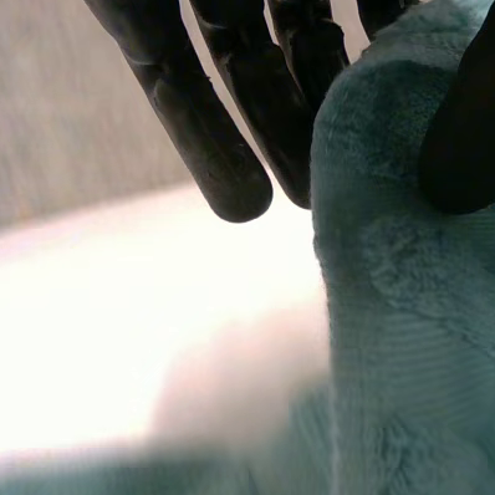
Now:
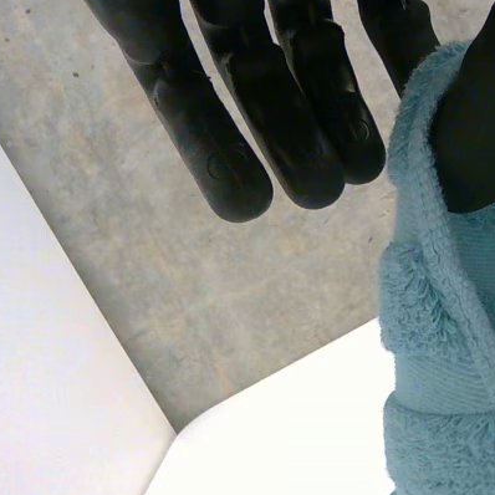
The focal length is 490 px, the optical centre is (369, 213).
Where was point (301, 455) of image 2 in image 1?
[71, 284]
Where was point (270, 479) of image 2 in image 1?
[22, 302]
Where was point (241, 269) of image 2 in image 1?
[68, 77]
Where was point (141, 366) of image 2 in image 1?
out of view
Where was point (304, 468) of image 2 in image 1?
[67, 296]
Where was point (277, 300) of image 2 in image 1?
[108, 127]
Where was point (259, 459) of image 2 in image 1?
[22, 282]
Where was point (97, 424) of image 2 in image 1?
out of view
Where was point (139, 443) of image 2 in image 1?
out of view
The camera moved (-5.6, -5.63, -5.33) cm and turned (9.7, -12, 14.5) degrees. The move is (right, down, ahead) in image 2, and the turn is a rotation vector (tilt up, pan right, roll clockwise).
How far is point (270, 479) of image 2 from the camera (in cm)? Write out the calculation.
Match in image 1: (22, 302)
Lens distortion: small
Without the rotation = (22, 302) rotated by (-9.7, 12, -14.5) degrees = (183, 444)
Shift in x = 183 - 270 = -87 px
Pixels from centre = 183 - 369 = -186 px
Depth = (focal length * move right - pixels from centre * move ahead) / shift = (490 * (-5.6) - (-186) * (-5.33)) / (-87) = (-2744 - 991.38) / (-87) = -3735.38 / (-87) = 42.9 cm
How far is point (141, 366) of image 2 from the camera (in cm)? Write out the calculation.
Match in image 1: out of view, so can't triangulate
Depth ~ 65.4 cm
